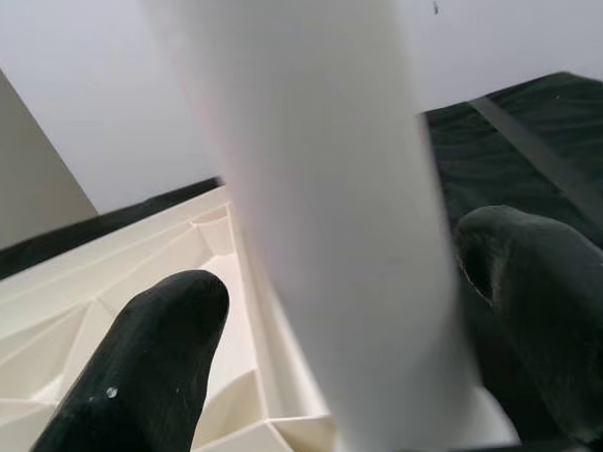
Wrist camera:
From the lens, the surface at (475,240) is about 9.3 centimeters away.
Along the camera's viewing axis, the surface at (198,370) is 8.1 centimeters out.
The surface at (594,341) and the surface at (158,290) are 7.6 centimeters apart.
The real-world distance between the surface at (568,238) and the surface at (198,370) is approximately 7.2 centimeters.
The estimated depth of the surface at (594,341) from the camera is 6.0 centimeters.
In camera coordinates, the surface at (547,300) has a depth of 6.9 centimeters.
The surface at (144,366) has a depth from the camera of 6.7 centimeters.
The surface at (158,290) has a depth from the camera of 8.6 centimeters.
